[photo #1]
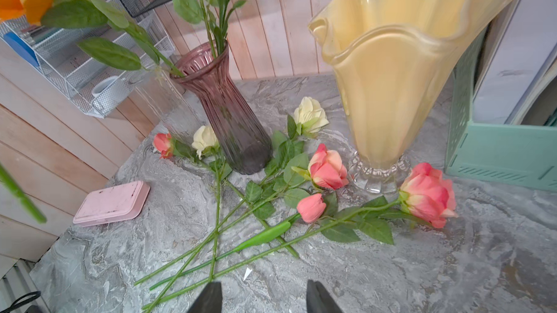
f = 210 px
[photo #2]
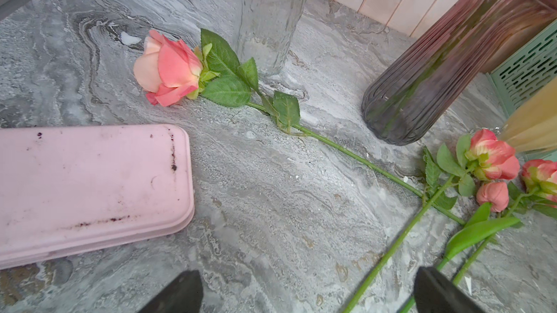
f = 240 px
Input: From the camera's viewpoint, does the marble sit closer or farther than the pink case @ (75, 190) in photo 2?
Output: farther
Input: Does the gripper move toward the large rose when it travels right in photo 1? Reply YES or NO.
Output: YES
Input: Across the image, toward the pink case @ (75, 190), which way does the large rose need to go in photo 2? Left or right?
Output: left
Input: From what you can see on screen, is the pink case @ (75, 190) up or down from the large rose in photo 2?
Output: down
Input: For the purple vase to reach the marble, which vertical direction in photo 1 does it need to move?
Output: down
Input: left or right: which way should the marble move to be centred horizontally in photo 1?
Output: left
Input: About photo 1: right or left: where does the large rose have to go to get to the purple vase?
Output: left
